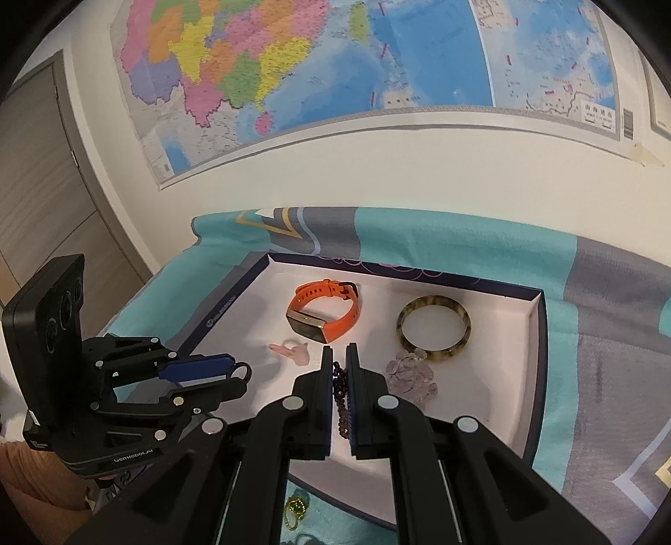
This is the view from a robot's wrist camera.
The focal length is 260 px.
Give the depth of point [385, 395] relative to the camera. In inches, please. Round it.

3in

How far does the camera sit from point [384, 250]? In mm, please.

300mm

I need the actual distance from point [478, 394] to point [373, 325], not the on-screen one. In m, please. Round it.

0.11m

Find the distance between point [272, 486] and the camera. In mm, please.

45mm

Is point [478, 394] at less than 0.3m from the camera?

Yes

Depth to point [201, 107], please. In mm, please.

302mm

